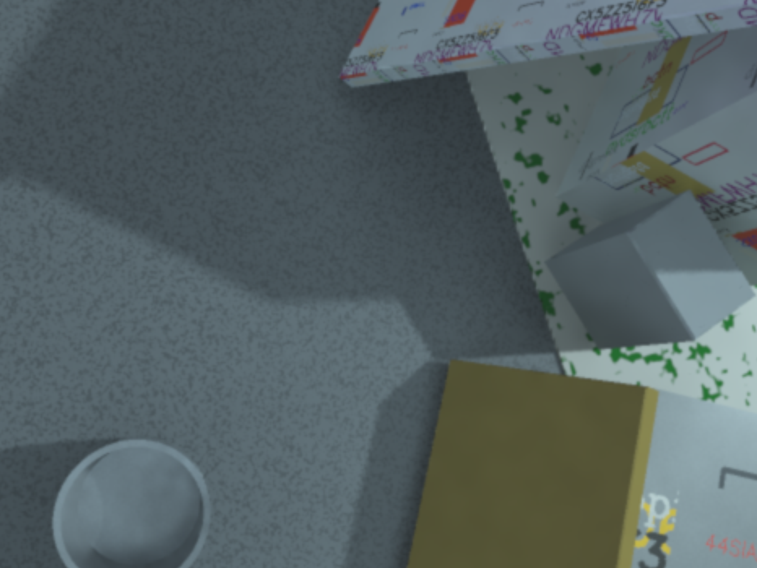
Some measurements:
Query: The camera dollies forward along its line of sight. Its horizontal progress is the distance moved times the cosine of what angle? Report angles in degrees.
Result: Approximately 76°
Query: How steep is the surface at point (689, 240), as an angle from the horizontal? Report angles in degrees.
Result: Approximately 0°
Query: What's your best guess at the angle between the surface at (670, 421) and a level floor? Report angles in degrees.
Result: Approximately 0°
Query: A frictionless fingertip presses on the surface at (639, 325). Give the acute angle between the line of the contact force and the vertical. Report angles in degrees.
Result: Approximately 90°
